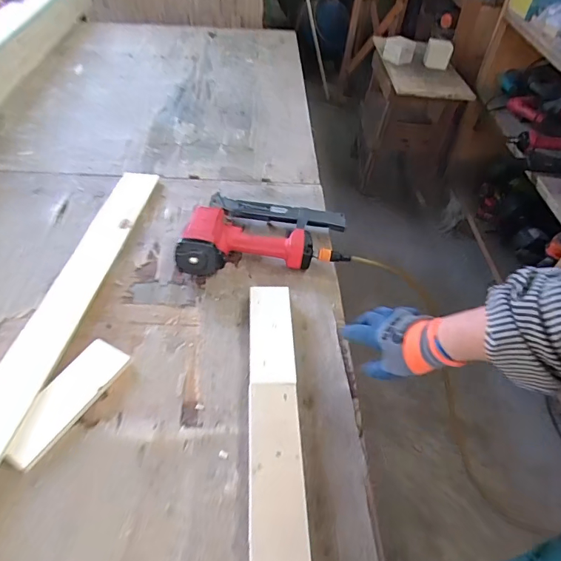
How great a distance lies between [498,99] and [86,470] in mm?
1922

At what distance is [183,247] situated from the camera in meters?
0.778

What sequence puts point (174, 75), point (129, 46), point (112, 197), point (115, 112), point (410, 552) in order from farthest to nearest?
point (129, 46) → point (174, 75) → point (115, 112) → point (410, 552) → point (112, 197)

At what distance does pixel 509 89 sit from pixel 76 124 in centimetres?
160.2

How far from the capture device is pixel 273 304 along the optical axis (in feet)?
2.478

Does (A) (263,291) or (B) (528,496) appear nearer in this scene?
(A) (263,291)

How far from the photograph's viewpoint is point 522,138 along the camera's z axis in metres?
1.521

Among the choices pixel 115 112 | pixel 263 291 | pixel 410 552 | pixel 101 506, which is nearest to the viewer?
pixel 101 506

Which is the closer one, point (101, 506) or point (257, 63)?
point (101, 506)

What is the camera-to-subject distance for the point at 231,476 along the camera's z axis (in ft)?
1.899

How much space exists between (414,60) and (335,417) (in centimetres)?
173.3

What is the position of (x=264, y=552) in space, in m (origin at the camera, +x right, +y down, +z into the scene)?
(-0.018, 0.313, 0.490)

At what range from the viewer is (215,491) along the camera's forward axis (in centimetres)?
56.4

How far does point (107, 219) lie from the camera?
0.906m

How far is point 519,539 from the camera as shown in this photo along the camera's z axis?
3.582ft

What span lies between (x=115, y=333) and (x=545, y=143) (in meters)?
1.527

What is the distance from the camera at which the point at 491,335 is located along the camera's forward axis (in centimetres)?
42.6

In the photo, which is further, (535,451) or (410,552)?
(535,451)

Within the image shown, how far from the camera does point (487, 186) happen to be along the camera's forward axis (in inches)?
69.64

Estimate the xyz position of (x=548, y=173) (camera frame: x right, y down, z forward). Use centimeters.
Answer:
(90.8, -36.3, 144.5)

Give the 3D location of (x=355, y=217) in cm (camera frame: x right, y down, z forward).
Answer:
(37.3, -31.4, 211.4)

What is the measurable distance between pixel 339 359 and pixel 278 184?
532 mm

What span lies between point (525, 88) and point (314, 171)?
114.1cm
